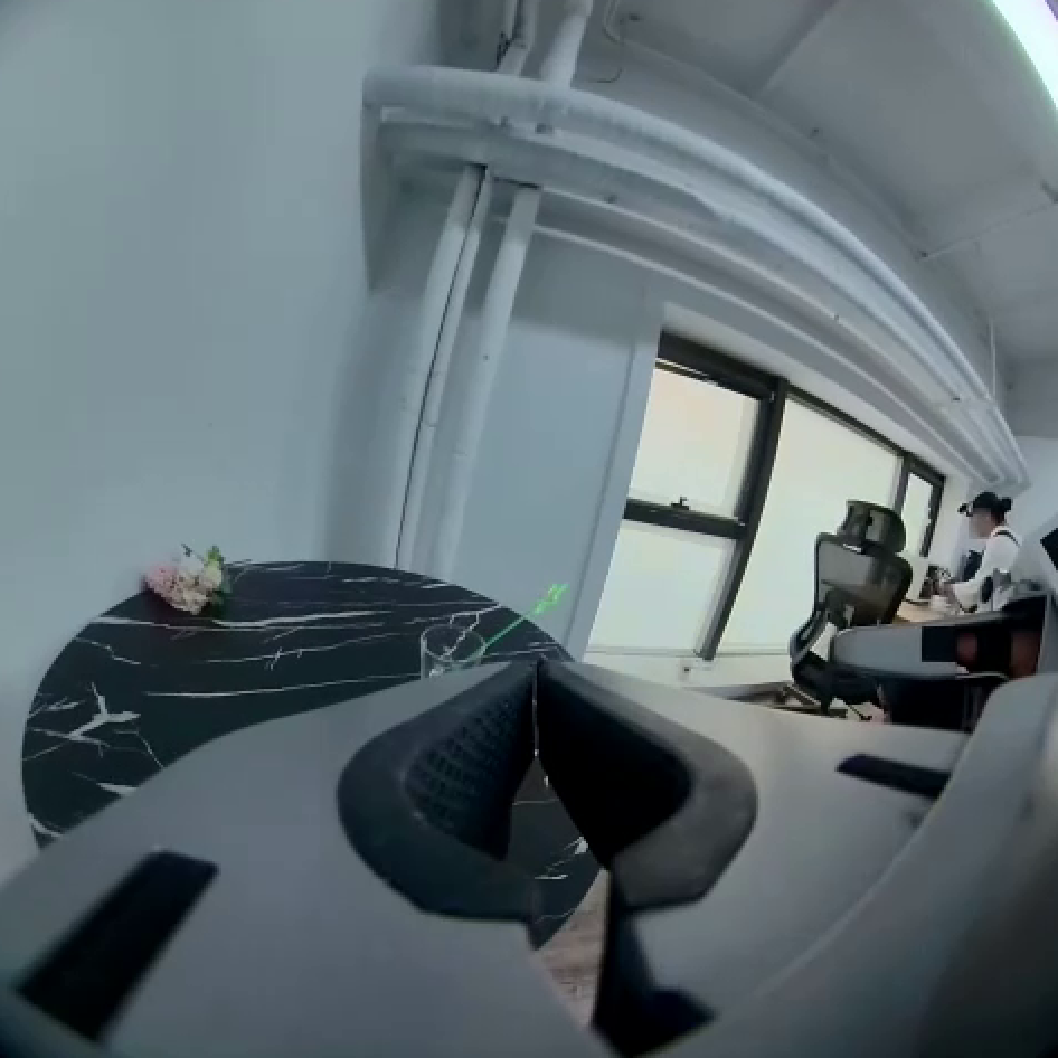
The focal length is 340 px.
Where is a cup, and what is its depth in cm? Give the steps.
Location: (448, 647)
Opposite edges: (421, 650), (484, 650)
Apparent span = 484 - 421 = 63 px
True span ≈ 8.2 cm
Depth = focal length * true span / apparent span = 340 * 8.2 / 63 = 44.3 cm
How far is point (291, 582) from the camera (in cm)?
62.8
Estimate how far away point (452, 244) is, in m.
0.955
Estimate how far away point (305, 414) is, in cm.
93.0
